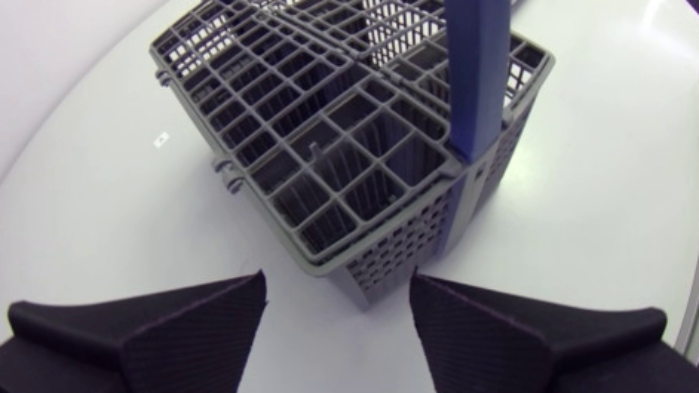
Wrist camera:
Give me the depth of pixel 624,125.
Somewhere near 23.6cm.
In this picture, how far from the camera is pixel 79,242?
About 27.6cm.
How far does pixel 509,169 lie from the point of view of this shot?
Its depth is about 23.7cm.
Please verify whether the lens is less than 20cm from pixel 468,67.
Yes.
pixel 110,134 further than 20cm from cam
Yes.
